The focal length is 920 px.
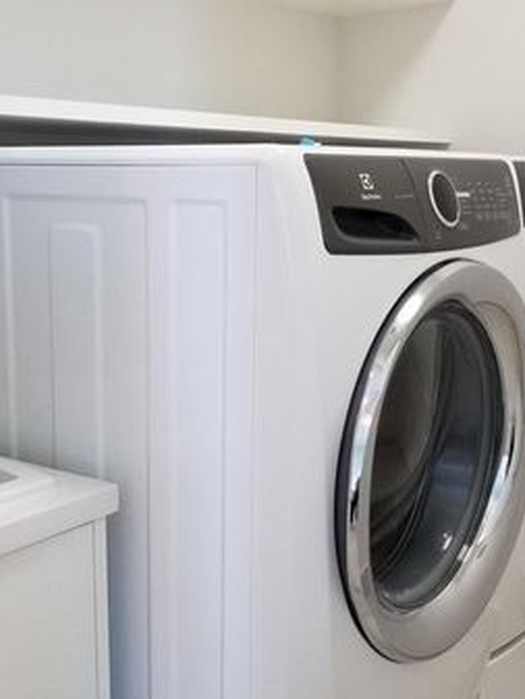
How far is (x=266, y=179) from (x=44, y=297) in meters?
0.41

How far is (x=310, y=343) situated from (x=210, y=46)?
1.31m

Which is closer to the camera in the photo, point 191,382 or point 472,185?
point 191,382

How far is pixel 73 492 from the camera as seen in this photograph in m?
1.09

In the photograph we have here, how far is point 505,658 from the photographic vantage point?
5.57ft

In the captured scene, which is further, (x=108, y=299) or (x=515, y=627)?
(x=515, y=627)

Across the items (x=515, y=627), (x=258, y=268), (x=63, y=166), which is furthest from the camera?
(x=515, y=627)

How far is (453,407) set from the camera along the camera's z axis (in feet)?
4.69

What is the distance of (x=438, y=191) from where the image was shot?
1216 mm

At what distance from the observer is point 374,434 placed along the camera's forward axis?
1.06 metres

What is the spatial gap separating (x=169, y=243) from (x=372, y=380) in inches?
11.1

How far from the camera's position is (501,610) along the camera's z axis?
1.63m

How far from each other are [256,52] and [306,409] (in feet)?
4.78

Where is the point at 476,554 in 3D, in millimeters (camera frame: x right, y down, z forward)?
(309, 298, 1357)

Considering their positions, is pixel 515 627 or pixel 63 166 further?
pixel 515 627

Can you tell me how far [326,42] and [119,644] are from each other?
180 centimetres

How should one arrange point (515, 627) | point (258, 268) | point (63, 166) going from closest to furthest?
point (258, 268), point (63, 166), point (515, 627)

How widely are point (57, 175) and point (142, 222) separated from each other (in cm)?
18

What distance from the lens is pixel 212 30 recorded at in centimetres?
211

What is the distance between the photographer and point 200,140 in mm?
1782

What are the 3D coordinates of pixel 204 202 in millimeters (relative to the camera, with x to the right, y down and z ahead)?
(-65, -164, 1034)

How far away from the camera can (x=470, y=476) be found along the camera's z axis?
1.42 m

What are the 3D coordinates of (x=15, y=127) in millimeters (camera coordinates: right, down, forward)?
(-413, -371, 1528)
